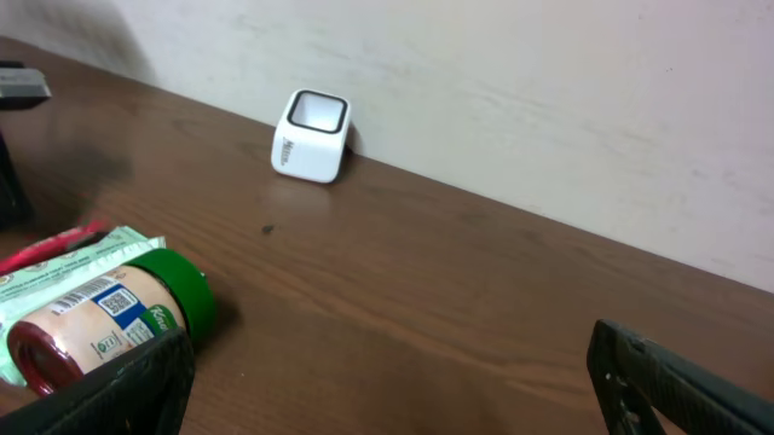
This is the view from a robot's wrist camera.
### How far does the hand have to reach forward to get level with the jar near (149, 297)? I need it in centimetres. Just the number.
10.9

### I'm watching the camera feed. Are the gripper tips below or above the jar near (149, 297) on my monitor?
below

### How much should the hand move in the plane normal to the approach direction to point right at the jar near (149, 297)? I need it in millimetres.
133 to the left and 63 down

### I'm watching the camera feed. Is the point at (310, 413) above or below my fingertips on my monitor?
below

